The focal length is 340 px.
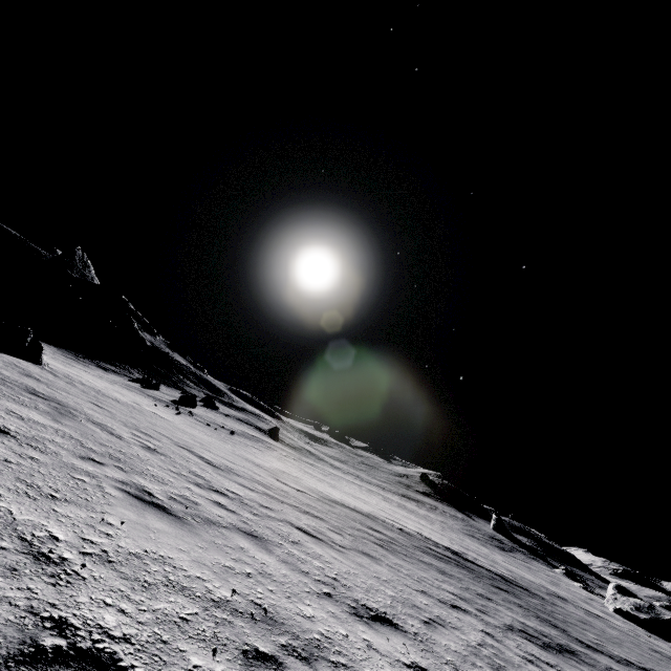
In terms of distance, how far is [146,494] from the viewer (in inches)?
190

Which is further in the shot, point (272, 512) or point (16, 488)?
point (272, 512)

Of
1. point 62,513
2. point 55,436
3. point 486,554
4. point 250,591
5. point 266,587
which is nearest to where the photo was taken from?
point 62,513

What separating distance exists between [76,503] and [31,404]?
467cm

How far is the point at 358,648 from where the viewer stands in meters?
3.44

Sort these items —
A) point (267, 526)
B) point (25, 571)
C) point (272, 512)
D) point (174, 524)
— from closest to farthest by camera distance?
point (25, 571), point (174, 524), point (267, 526), point (272, 512)

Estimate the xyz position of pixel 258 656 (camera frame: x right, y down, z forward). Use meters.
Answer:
(-0.58, 2.40, 2.51)

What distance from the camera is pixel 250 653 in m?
2.50

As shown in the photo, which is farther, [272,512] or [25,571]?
[272,512]

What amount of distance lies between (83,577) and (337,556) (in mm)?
5432

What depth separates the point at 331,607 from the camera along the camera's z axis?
415cm

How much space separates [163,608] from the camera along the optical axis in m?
2.51

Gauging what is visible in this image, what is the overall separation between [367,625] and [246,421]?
4635cm

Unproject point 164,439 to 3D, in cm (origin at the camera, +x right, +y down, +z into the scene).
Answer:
(-528, 321, 1034)

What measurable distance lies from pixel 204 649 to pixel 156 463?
5.43 m

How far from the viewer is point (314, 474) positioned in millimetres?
23391

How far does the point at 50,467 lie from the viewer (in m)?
4.07

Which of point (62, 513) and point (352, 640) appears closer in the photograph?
point (62, 513)

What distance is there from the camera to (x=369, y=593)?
540 centimetres

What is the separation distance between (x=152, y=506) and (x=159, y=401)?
2439 cm

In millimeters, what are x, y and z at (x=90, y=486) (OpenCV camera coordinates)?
(-2976, 1842, 4078)

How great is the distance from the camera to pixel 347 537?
9211 millimetres

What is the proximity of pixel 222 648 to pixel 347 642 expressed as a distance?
5.52ft
